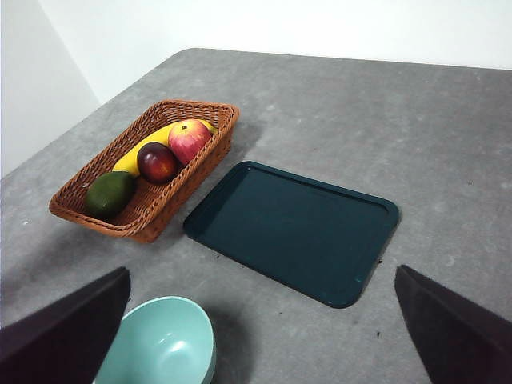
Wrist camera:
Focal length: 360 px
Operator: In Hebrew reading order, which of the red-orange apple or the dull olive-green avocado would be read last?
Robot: The dull olive-green avocado.
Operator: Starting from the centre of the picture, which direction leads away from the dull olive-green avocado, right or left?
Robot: Right.
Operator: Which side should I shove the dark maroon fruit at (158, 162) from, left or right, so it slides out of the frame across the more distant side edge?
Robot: Left.
